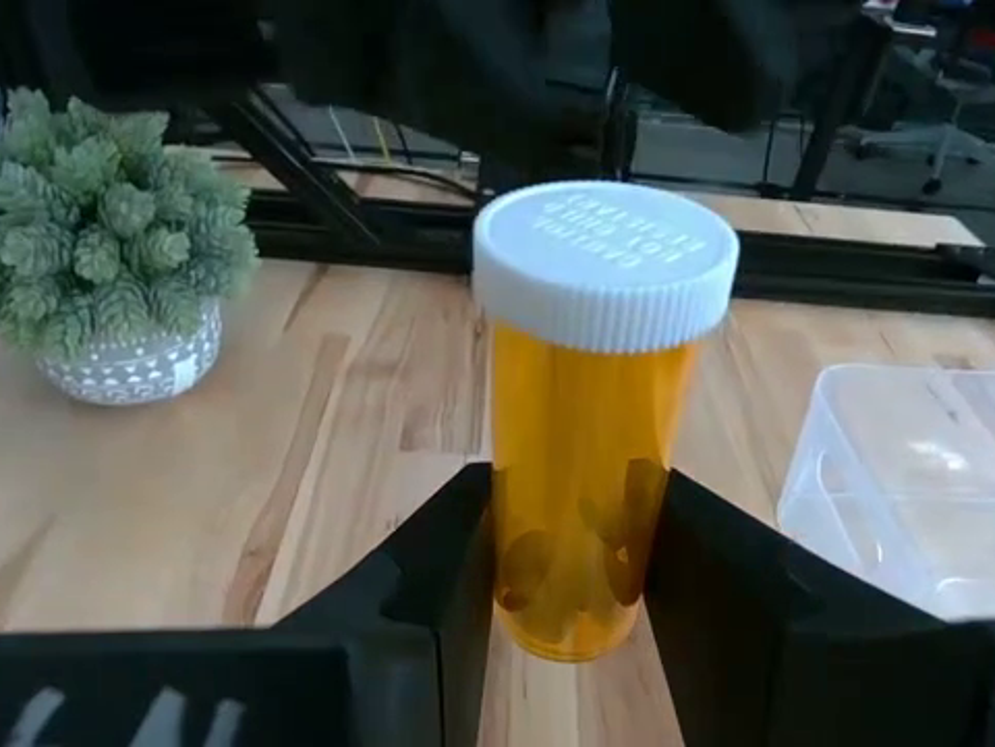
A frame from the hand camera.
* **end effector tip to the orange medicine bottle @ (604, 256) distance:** 5 centimeters
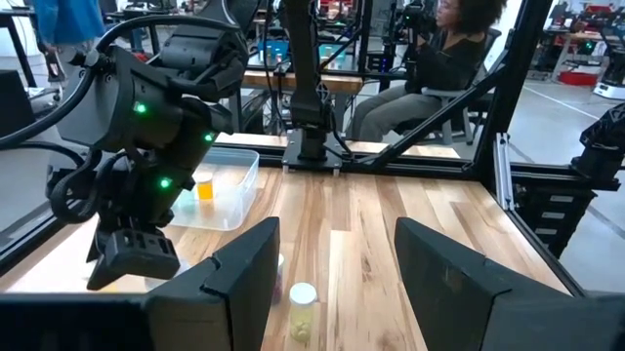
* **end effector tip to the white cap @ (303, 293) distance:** 23 centimeters
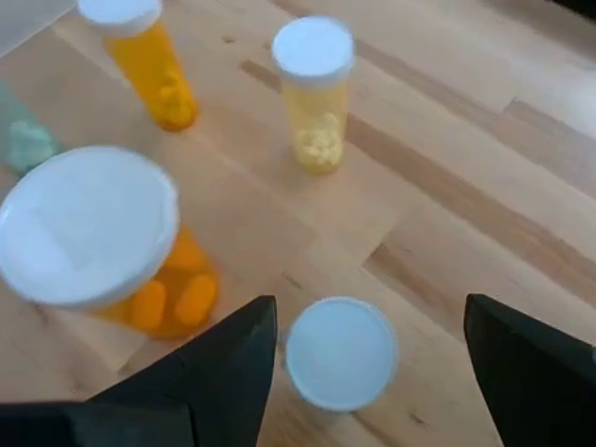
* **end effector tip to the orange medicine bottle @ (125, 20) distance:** 12 centimeters
